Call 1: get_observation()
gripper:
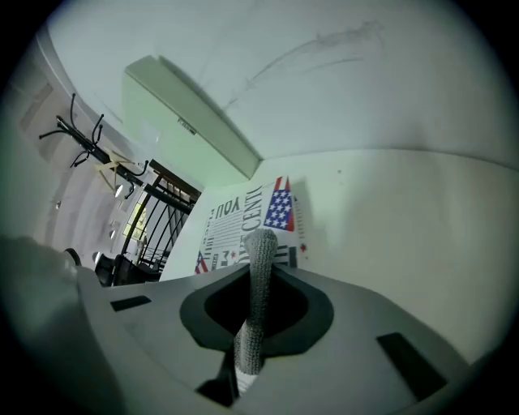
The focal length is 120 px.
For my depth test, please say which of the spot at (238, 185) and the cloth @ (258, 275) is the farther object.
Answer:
the spot at (238, 185)
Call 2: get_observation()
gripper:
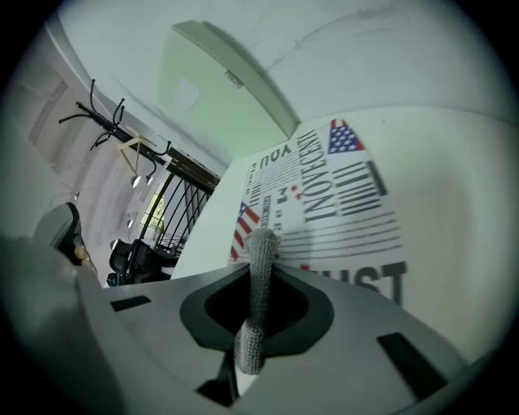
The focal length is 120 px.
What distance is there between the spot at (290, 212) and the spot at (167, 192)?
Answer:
391.9 cm
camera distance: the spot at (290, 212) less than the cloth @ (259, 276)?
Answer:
no
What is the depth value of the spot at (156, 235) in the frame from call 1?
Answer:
263.9 cm
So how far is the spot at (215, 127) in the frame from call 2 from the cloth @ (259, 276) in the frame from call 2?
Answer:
34.8 cm
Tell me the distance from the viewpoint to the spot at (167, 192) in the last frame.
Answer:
298.8 cm
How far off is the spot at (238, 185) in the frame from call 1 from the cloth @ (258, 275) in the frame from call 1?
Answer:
23.4 cm
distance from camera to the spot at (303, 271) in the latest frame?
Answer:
8.6 cm
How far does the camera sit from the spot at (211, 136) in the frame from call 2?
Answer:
33.4 cm
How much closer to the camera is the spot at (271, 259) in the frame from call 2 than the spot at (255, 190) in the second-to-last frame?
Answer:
8.5 cm
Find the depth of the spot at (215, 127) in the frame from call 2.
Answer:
28.4 cm
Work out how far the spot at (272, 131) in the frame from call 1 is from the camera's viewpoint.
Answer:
19.4 cm
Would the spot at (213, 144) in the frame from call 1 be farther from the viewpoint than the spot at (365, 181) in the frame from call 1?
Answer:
yes
